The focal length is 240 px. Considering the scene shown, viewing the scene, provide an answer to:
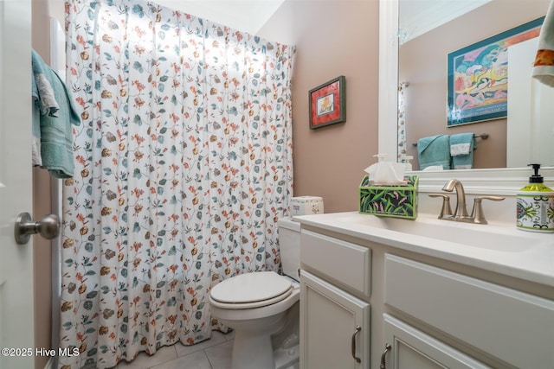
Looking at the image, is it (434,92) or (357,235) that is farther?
(434,92)

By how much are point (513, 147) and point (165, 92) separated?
5.57ft

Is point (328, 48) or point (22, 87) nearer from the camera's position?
point (22, 87)

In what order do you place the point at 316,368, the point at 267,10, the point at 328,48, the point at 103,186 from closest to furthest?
the point at 316,368
the point at 103,186
the point at 328,48
the point at 267,10

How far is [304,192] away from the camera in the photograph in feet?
6.10

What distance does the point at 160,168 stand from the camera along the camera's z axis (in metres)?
1.49

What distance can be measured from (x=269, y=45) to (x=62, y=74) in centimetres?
131

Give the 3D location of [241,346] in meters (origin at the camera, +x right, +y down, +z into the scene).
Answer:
(-0.18, 0.84, 1.27)

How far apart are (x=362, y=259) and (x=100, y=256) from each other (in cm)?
137

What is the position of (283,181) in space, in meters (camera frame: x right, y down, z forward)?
(0.05, -0.03, 1.91)

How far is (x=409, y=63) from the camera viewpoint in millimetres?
1161

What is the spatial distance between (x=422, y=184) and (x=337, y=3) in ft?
3.98

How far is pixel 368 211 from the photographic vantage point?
1.06m

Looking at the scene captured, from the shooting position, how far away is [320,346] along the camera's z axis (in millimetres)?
917

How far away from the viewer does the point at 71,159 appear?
40.8 inches

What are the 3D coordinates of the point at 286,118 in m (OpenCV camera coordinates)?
(0.08, -0.51, 1.90)

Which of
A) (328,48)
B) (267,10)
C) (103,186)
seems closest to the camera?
(103,186)

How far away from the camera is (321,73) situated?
1646 millimetres

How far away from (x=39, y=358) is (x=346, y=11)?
7.79 ft

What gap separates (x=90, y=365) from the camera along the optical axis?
4.47ft

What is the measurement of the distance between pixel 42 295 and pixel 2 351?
1.02 meters

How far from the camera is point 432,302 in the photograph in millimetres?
558
